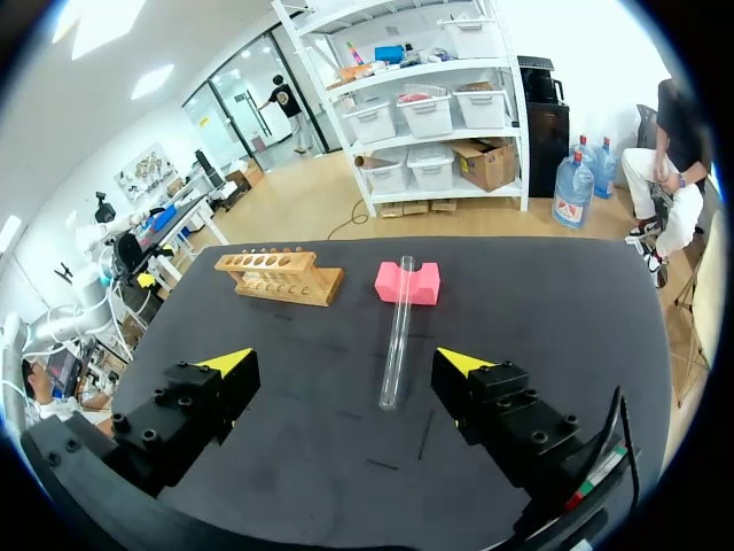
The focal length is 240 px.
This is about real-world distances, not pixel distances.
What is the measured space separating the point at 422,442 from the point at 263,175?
181.75 inches

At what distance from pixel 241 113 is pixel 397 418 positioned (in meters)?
4.998

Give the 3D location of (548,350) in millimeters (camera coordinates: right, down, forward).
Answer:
(228, 97, 200)

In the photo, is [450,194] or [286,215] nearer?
[450,194]

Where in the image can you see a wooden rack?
[278,277]

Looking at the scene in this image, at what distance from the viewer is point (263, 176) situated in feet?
13.191

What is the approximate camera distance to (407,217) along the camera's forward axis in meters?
1.701

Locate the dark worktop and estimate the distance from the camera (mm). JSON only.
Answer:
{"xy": [551, 311], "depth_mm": 228}

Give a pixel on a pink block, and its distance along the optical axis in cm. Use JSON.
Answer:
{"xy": [408, 284], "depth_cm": 31.2}

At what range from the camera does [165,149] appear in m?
3.182

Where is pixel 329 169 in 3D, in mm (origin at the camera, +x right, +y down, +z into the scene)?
(-293, -1282, 2982)

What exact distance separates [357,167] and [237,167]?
3.077 m

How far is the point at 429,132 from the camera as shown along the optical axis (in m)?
1.163

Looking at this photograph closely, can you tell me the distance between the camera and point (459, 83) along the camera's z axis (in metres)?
1.196

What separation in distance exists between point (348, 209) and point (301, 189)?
1.028m

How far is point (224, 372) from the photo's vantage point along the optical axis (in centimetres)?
7.6

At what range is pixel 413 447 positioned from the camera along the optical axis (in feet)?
0.640

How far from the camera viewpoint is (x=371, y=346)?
0.991 feet

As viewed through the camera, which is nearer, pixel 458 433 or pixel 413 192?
pixel 458 433

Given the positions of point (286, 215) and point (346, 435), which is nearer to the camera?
point (346, 435)

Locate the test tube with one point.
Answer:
[396,333]
